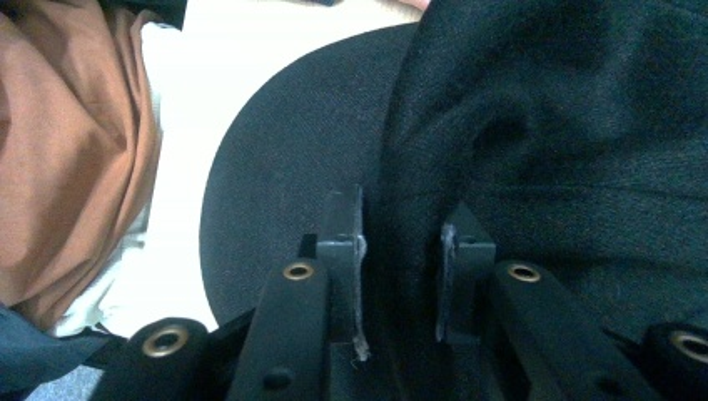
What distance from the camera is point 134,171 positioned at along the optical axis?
0.355 meters

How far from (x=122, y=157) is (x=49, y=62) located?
0.105 meters

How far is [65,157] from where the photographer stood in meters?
0.315

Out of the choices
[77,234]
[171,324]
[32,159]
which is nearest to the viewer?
[171,324]

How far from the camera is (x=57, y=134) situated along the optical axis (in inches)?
12.33

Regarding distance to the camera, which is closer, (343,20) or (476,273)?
(476,273)

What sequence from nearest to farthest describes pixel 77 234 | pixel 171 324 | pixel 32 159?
pixel 171 324 < pixel 32 159 < pixel 77 234

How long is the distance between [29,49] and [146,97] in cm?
9.2

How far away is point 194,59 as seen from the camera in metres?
0.343

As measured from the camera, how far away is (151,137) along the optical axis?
35.9 cm

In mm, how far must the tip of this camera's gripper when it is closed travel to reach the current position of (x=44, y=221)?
339

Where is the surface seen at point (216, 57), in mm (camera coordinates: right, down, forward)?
(-130, -135, 344)

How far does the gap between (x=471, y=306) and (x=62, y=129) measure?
37.6 cm

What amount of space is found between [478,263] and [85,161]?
373 mm

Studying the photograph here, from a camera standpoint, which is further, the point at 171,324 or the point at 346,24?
the point at 346,24

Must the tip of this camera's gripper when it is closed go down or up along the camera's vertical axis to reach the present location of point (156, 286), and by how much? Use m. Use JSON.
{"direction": "down", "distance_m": 0.072}

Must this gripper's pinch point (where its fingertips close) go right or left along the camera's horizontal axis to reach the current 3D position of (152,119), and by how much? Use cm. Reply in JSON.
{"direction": "left", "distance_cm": 20.9}

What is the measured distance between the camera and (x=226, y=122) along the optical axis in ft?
1.120

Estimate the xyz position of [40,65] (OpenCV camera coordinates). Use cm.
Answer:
(-27.1, -11.6, 31.3)

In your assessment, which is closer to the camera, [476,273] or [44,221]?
[476,273]

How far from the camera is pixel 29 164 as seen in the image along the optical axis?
30.3 centimetres

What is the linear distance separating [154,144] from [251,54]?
5.26 inches

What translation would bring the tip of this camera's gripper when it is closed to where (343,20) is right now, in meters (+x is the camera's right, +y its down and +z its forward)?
(-0.019, -0.179, 0.236)

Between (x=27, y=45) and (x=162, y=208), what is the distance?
17.6 cm

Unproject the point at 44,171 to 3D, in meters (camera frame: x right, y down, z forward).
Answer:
(-0.263, -0.025, 0.307)

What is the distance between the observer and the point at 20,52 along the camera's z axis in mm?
309

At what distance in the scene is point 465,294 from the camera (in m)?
0.078
